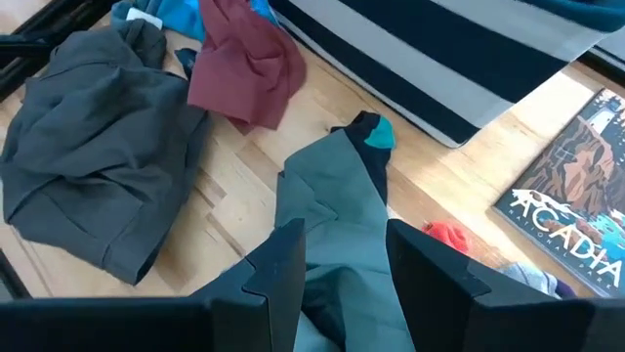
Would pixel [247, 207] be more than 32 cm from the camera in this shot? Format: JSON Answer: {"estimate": true}
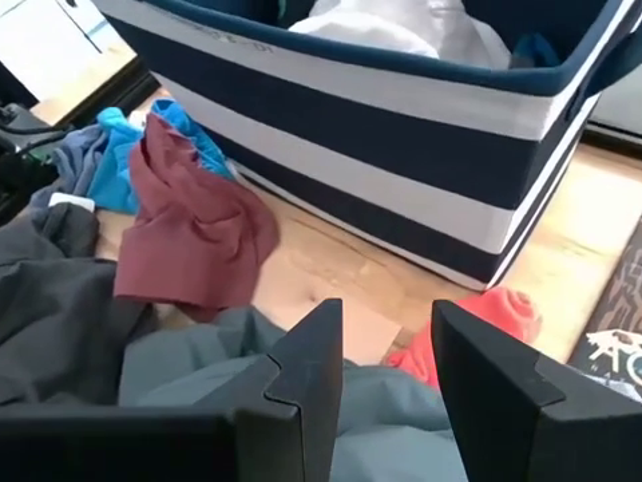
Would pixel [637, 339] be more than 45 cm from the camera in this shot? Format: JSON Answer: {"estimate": false}
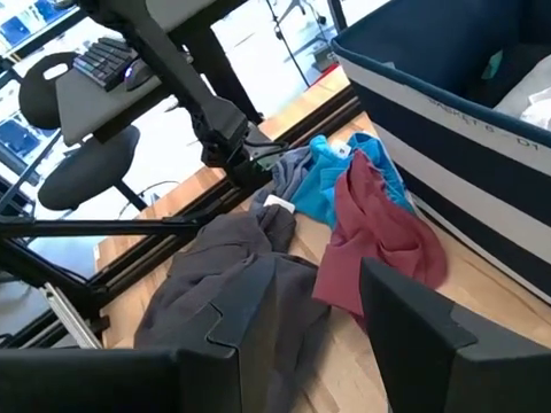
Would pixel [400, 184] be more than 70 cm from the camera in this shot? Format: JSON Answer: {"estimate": false}
